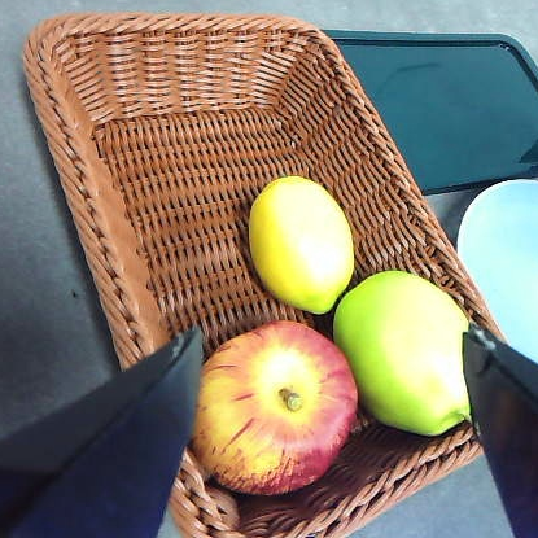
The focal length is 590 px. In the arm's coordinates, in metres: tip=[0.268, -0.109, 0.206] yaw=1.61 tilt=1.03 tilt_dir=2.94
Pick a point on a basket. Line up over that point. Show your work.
Basket: at (92, 175)
Where the gripper would land: (182, 511)
Gap right in the picture ~ -0.074 m
Gap up in the picture ~ 0.128 m
Picture right, in the arm's axes = (cos(yaw), sin(yaw)) = (cos(1.61), sin(1.61)) = (-0.039, 0.999)
Picture up, in the arm's axes = (-sin(yaw), cos(yaw)) = (-0.999, -0.039)
Move = gap right * picture right + gap up * picture up = -0.074 * (-0.039, 0.999) + 0.128 * (-0.999, -0.039) = (-0.125, -0.079) m
New position = tip + move = (0.268, -0.109) + (-0.125, -0.079) = (0.143, -0.188) m
Distance to move = sqrt((-0.125)**2 + (-0.079)**2) = 0.148 m
Lined up already (within 0.02 m)? 0.148 >= 0.02, so no
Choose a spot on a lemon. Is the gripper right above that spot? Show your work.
Lemon: at (301, 243)
Where the gripper would land: (182, 511)
Gap right in the picture ~ 0.032 m
Gap up in the picture ~ 0.116 m
Picture right, in the arm's axes = (cos(yaw), sin(yaw)) = (cos(1.61), sin(1.61)) = (-0.039, 0.999)
Picture up, in the arm's axes = (-sin(yaw), cos(yaw)) = (-0.999, -0.039)
Move = gap right * picture right + gap up * picture up = 0.032 * (-0.039, 0.999) + 0.116 * (-0.999, -0.039) = (-0.117, 0.027) m
New position = tip + move = (0.268, -0.109) + (-0.117, 0.027) = (0.151, -0.082) m
Distance to move = sqrt((-0.117)**2 + 0.027**2) = 0.120 m
Lined up (within 0.02 m)? 0.120 >= 0.02, so no
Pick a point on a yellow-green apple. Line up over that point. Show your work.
Yellow-green apple: at (405, 351)
Where the gripper would land: (182, 511)
Gap right in the picture ~ 0.081 m
Gap up in the picture ~ 0.060 m
Picture right, in the arm's axes = (cos(yaw), sin(yaw)) = (cos(1.61), sin(1.61)) = (-0.039, 0.999)
Picture up, in the arm's axes = (-sin(yaw), cos(yaw)) = (-0.999, -0.039)
Move = gap right * picture right + gap up * picture up = 0.081 * (-0.039, 0.999) + 0.060 * (-0.999, -0.039) = (-0.063, 0.079) m
New position = tip + move = (0.268, -0.109) + (-0.063, 0.079) = (0.205, -0.030) m
Distance to move = sqrt((-0.063)**2 + 0.079**2) = 0.101 m
Lined up already (within 0.02 m)? 0.101 >= 0.02, so no
